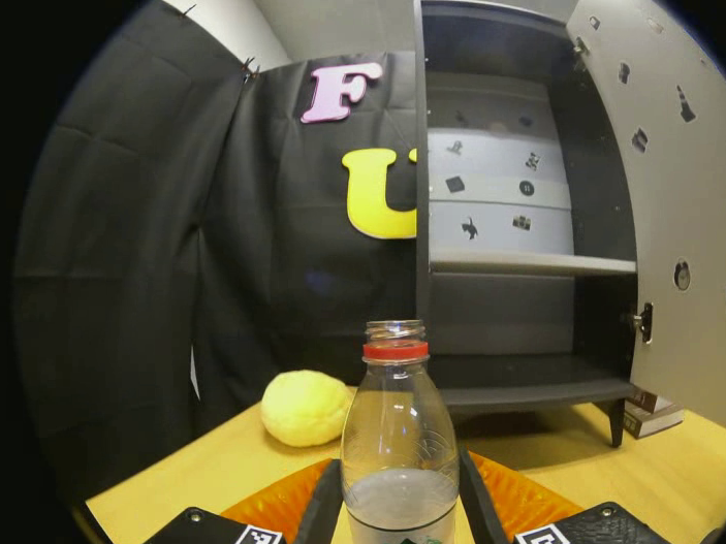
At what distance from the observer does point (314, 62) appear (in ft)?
3.975

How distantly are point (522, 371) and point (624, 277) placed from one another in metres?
0.274

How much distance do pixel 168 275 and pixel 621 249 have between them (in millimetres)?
1256

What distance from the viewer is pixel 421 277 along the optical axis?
42.9 cm

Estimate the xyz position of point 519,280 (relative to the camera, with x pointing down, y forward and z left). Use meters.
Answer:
(0.016, 0.706, -0.364)

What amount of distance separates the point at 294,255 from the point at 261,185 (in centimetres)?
35.3

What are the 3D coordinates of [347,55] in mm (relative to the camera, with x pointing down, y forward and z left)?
(-1121, 1187, 105)

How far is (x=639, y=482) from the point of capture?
24.8cm

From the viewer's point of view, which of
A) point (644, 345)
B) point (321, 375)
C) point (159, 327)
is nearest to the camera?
point (644, 345)

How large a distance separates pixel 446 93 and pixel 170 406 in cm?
139.7

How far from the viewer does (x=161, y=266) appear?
980 millimetres

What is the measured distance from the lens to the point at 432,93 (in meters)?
0.773

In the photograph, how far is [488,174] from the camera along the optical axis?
0.732 m

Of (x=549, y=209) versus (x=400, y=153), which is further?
(x=400, y=153)

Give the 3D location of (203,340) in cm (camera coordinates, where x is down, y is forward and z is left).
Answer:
(25.8, 105.3, 57.1)

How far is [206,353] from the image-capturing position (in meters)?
1.046

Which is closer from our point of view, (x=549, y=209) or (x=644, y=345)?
(x=644, y=345)

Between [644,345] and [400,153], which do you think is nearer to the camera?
[644,345]

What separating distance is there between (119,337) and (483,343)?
1039 millimetres

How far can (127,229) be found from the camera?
855 mm

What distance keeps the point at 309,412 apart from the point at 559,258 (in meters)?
0.475

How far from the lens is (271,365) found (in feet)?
3.293

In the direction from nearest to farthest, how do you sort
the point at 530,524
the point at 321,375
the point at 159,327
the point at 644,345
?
the point at 530,524
the point at 644,345
the point at 321,375
the point at 159,327
